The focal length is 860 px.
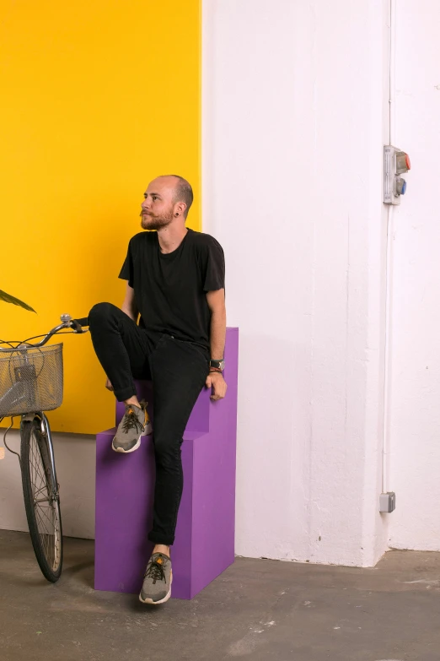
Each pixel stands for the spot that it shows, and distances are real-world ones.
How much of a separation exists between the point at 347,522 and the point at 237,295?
1.12 meters

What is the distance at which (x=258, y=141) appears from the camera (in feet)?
12.6

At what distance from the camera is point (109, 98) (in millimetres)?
4059

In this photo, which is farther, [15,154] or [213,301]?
[15,154]

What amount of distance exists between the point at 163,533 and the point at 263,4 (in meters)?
2.32

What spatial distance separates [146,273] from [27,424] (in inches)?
31.2

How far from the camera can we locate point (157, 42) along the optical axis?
3.96 m

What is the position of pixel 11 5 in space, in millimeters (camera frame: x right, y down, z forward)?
(-1031, -1603, 4234)

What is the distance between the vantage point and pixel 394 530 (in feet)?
13.0

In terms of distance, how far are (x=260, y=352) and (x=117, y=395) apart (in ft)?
2.62

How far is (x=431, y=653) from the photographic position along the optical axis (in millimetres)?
2781

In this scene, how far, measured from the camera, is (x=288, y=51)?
3777 millimetres

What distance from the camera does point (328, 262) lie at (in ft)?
12.3

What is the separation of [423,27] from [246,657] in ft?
8.97

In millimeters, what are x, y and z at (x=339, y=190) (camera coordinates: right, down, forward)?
(518, -607, 3721)

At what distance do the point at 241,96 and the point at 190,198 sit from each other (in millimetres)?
589

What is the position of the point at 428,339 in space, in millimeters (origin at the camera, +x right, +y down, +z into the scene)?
(938, 42, 3855)

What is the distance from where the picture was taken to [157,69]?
3.97 m

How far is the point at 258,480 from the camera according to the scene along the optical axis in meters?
3.90
